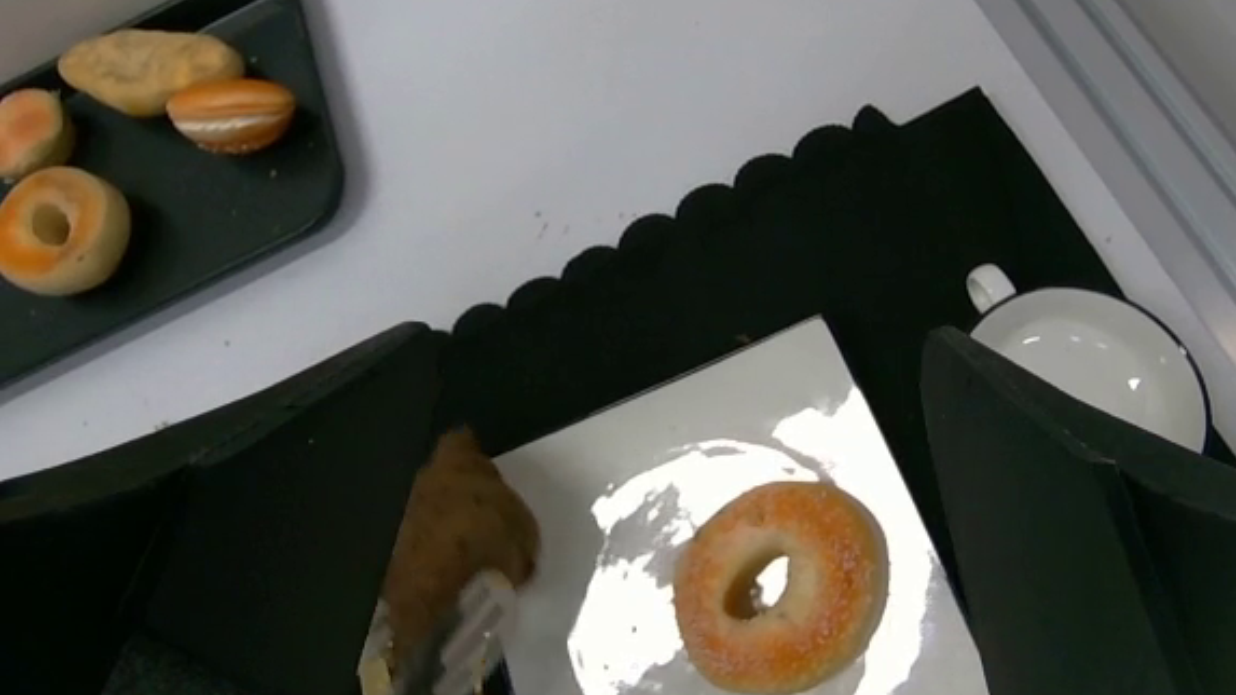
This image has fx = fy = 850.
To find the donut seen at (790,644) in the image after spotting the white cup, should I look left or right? left
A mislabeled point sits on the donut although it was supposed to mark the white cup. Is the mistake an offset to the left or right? left
